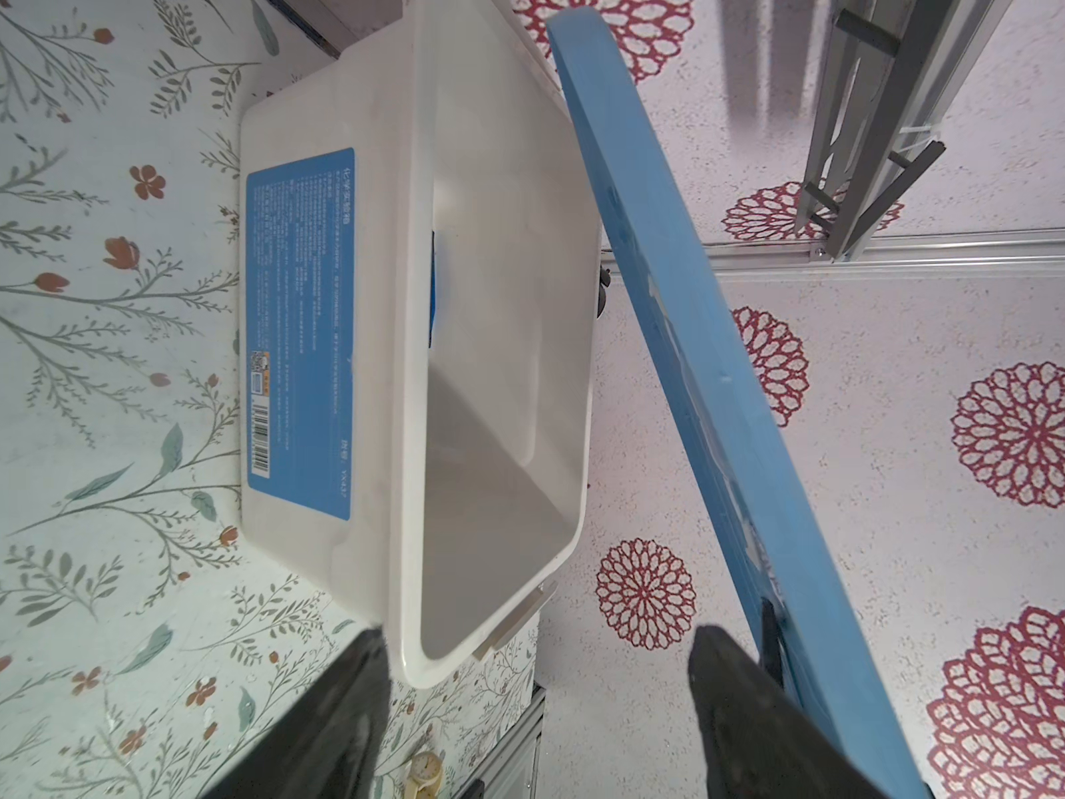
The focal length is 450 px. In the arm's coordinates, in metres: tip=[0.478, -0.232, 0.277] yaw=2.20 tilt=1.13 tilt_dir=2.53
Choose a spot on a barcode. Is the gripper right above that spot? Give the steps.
Barcode: pixel (257, 401)
Spot straight below the gripper: (33, 468)
Error right in the picture ≈ 0.092 m
Error up in the picture ≈ 0.017 m
Picture right, in the arm's axes = (cos(yaw), sin(yaw)) = (cos(2.20), sin(2.20)) = (-0.589, 0.808)
Picture up, in the arm's axes = (-sin(yaw), cos(yaw)) = (-0.808, -0.589)
Move = error right × picture right + error up × picture up = 0.092 × (-0.589, 0.808) + 0.017 × (-0.808, -0.589) = (-0.068, 0.064) m
Target = tip + move = (0.478, -0.232) + (-0.068, 0.064) = (0.410, -0.168) m
Distance to move = √((-0.068)² + 0.064²) = 0.093 m
Lined up (within 0.02 m)? 0.093 ≥ 0.02, so no
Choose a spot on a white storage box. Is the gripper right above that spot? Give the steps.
White storage box: pixel (417, 447)
Spot straight below the gripper: (33, 468)
Error right in the picture ≈ 0.078 m
Error up in the picture ≈ 0.010 m
Picture right, in the arm's axes = (cos(yaw), sin(yaw)) = (cos(2.20), sin(2.20)) = (-0.589, 0.808)
Picture up, in the arm's axes = (-sin(yaw), cos(yaw)) = (-0.808, -0.589)
Move = error right × picture right + error up × picture up = 0.078 × (-0.589, 0.808) + 0.010 × (-0.808, -0.589) = (-0.054, 0.057) m
Target = tip + move = (0.478, -0.232) + (-0.054, 0.057) = (0.424, -0.175) m
Distance to move = √((-0.054)² + 0.057²) = 0.079 m
Lined up (within 0.02 m)? 0.079 ≥ 0.02, so no
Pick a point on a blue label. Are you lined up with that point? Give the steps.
Blue label: pixel (297, 218)
Spot straight below the gripper: (33, 468)
Error right in the picture ≈ 0.098 m
Error up in the picture ≈ 0.116 m
Picture right, in the arm's axes = (cos(yaw), sin(yaw)) = (cos(2.20), sin(2.20)) = (-0.589, 0.808)
Picture up, in the arm's axes = (-sin(yaw), cos(yaw)) = (-0.808, -0.589)
Move = error right × picture right + error up × picture up = 0.098 × (-0.589, 0.808) + 0.116 × (-0.808, -0.589) = (-0.151, 0.011) m
Target = tip + move = (0.478, -0.232) + (-0.151, 0.011) = (0.327, -0.221) m
Distance to move = √((-0.151)² + 0.011²) = 0.151 m
Lined up (within 0.02 m)? 0.151 ≥ 0.02, so no
